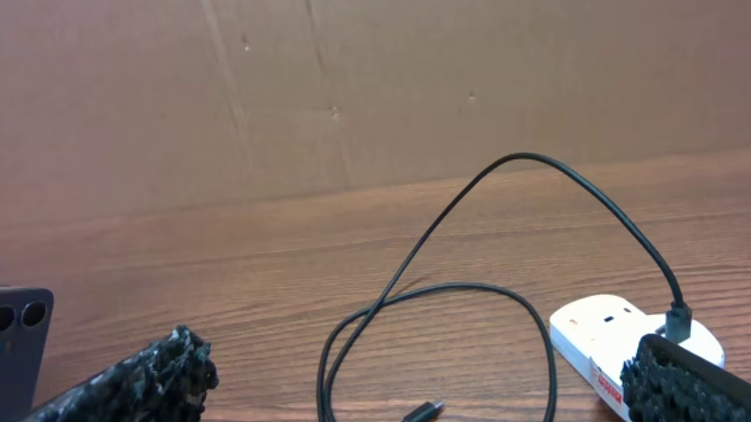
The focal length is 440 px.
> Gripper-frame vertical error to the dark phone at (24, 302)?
2.9 inches down
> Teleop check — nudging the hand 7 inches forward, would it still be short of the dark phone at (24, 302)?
no
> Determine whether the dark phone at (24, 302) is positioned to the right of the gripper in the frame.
no
